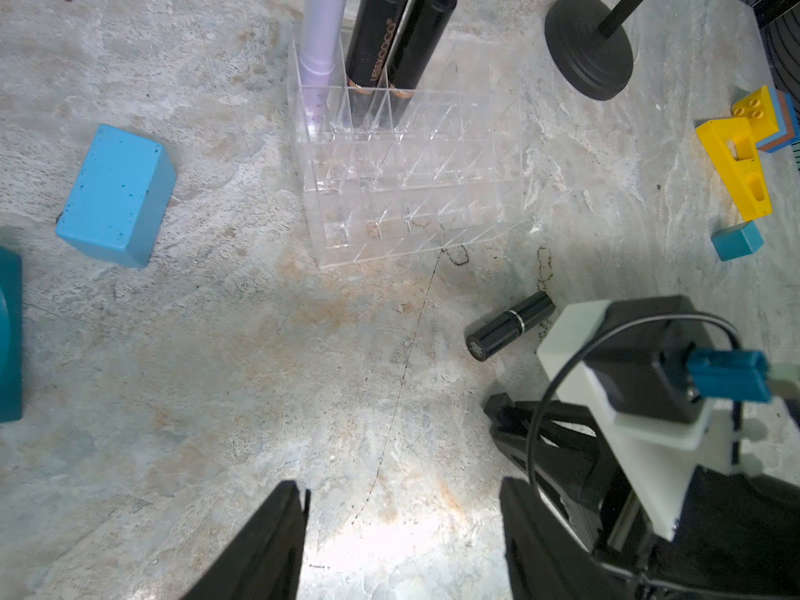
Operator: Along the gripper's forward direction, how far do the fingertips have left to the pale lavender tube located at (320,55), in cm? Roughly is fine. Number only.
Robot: 13
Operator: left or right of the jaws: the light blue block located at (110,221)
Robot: left
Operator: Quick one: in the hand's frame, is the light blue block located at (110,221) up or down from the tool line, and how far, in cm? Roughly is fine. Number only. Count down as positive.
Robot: -5
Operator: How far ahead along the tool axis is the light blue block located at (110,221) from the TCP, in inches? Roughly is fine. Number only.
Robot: 4
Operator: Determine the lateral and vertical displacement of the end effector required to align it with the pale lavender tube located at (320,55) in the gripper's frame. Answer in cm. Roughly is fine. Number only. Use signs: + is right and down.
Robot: -4, -12
